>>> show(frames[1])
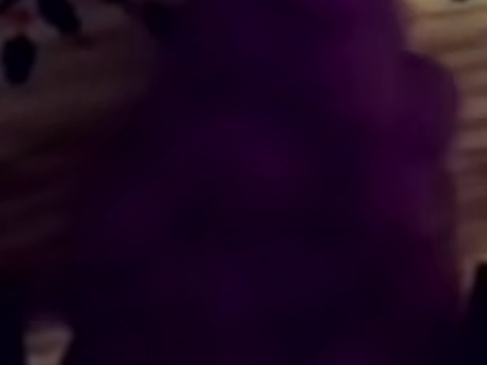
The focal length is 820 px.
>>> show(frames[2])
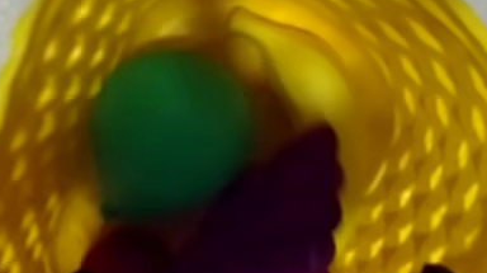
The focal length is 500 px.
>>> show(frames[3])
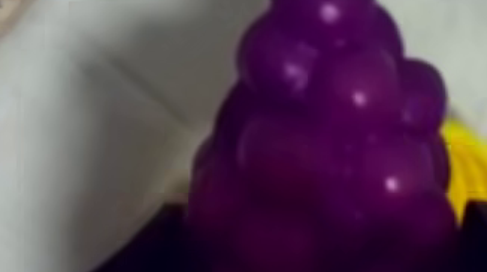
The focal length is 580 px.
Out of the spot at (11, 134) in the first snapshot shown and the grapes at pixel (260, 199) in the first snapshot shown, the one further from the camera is the spot at (11, 134) in the first snapshot shown.
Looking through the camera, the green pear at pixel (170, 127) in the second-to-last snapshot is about 6.9in away.
